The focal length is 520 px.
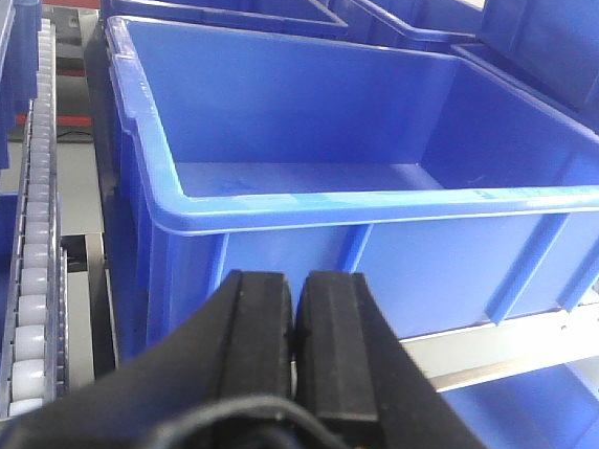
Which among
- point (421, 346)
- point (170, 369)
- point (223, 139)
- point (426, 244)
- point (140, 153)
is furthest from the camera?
point (223, 139)

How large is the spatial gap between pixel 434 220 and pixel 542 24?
1.725 ft

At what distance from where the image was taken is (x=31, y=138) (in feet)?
2.075

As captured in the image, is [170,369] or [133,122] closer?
[170,369]

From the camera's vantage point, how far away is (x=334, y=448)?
0.238 feet

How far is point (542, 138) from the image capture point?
586 millimetres

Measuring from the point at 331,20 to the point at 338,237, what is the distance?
0.465 meters

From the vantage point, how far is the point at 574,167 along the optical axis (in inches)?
22.18

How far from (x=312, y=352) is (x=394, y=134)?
66.7 centimetres

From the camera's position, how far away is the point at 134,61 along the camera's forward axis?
1.373ft

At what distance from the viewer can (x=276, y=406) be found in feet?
0.237

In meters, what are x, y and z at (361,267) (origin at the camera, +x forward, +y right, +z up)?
(0.384, 0.046, -0.031)

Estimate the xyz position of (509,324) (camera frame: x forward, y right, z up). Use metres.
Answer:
(0.540, 0.211, -0.101)

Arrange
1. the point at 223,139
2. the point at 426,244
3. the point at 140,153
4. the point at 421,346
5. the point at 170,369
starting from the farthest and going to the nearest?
the point at 223,139 → the point at 421,346 → the point at 426,244 → the point at 140,153 → the point at 170,369

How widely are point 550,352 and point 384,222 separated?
357mm

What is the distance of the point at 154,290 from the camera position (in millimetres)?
338

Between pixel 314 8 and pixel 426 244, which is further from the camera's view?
pixel 314 8

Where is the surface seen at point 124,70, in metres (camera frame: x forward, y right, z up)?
(0.397, -0.136, 0.120)

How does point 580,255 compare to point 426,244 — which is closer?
point 426,244

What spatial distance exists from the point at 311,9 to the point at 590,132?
42.4 cm

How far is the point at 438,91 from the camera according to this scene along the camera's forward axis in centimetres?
70.8

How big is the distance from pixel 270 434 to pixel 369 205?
10.74 inches

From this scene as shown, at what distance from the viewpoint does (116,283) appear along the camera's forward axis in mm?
429
